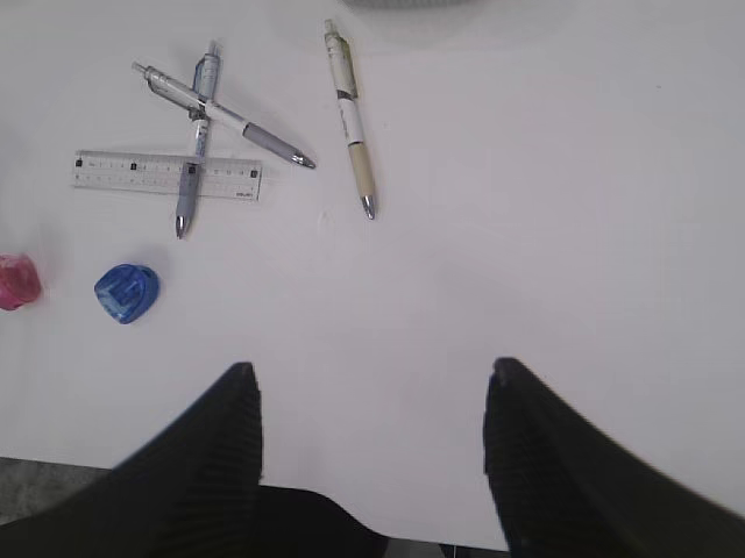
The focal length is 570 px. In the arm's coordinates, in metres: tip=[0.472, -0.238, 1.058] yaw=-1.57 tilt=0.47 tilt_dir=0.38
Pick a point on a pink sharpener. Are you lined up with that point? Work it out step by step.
Pink sharpener: at (18, 283)
Where the gripper would land: (434, 294)
Gap right in the picture ≈ -0.306 m
Gap up in the picture ≈ 0.008 m
Picture right, in the arm's axes = (cos(yaw), sin(yaw)) = (cos(-1.57), sin(-1.57)) = (0.001, -1.000)
Picture up, in the arm's axes = (-sin(yaw), cos(yaw)) = (1.000, 0.001)
Move = gap right × picture right + gap up × picture up = -0.306 × (0.001, -1.000) + 0.008 × (1.000, 0.001) = (0.008, 0.306) m
New position = tip + move = (0.472, -0.238) + (0.008, 0.306) = (0.480, 0.068) m
Distance to move = √(0.008² + 0.306²) = 0.306 m
Lined up (within 0.02 m)? 0.306 ≥ 0.02, so no
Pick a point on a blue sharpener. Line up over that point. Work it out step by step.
Blue sharpener: at (126, 292)
Where the gripper would land: (434, 294)
Gap right in the picture ≈ -0.222 m
Gap up in the picture ≈ 0.001 m
Picture right, in the arm's axes = (cos(yaw), sin(yaw)) = (cos(-1.57), sin(-1.57)) = (0.001, -1.000)
Picture up, in the arm's axes = (-sin(yaw), cos(yaw)) = (1.000, 0.001)
Move = gap right × picture right + gap up × picture up = -0.222 × (0.001, -1.000) + 0.001 × (1.000, 0.001) = (0.001, 0.222) m
New position = tip + move = (0.472, -0.238) + (0.001, 0.222) = (0.473, -0.016) m
Distance to move = √(0.001² + 0.222²) = 0.222 m
Lined up already (within 0.02 m)? 0.222 ≥ 0.02, so no
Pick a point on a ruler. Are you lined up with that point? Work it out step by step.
Ruler: at (167, 174)
Where the gripper would land: (434, 294)
Gap right in the picture ≈ -0.200 m
Gap up in the picture ≈ 0.088 m
Picture right, in the arm's axes = (cos(yaw), sin(yaw)) = (cos(-1.57), sin(-1.57)) = (0.001, -1.000)
Picture up, in the arm's axes = (-sin(yaw), cos(yaw)) = (1.000, 0.001)
Move = gap right × picture right + gap up × picture up = -0.200 × (0.001, -1.000) + 0.088 × (1.000, 0.001) = (0.088, 0.200) m
New position = tip + move = (0.472, -0.238) + (0.088, 0.200) = (0.560, -0.038) m
Distance to move = √(0.088² + 0.200²) = 0.219 m
Lined up (within 0.02 m)? 0.219 ≥ 0.02, so no
